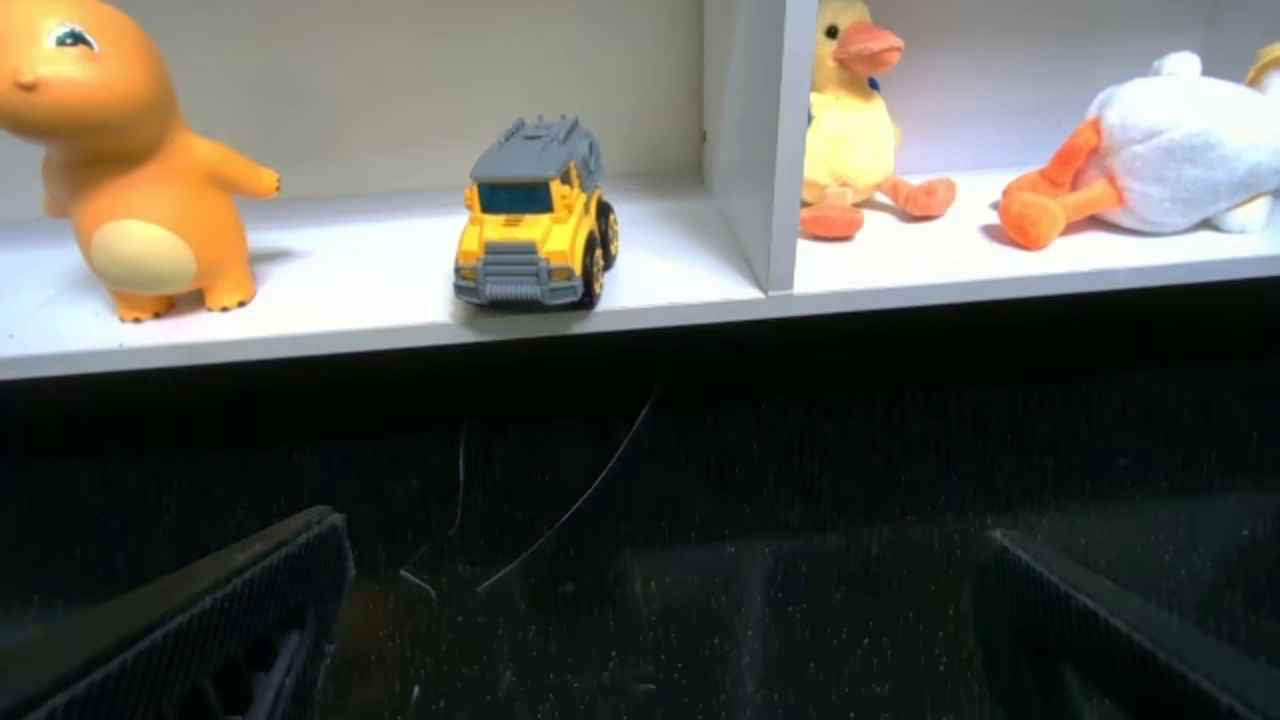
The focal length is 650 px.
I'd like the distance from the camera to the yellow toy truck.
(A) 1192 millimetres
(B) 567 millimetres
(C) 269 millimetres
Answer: C
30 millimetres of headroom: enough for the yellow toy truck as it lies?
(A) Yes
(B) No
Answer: B
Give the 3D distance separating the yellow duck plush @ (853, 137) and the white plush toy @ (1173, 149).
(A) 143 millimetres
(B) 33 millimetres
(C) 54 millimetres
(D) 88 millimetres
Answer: A
